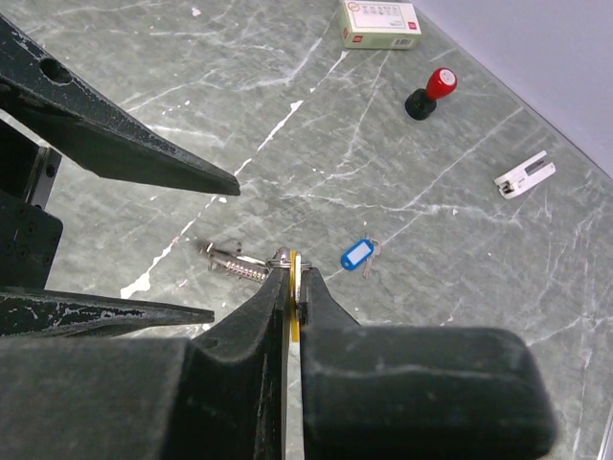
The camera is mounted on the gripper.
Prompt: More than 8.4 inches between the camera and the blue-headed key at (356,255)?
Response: Yes.

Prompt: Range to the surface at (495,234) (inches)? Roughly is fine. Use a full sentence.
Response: The depth of the surface at (495,234) is 21 inches.

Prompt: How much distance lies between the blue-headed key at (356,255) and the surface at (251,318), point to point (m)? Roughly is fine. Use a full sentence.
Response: In the real scene, the blue-headed key at (356,255) and the surface at (251,318) are separated by 0.37 metres, point to point.

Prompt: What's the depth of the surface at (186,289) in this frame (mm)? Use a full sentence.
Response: In this image, the depth of the surface at (186,289) is roughly 397 millimetres.

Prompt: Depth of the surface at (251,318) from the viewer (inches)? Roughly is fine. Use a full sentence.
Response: In this image, the depth of the surface at (251,318) is roughly 4 inches.

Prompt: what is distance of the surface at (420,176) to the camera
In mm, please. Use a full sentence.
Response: In this image, the depth of the surface at (420,176) is roughly 522 millimetres.

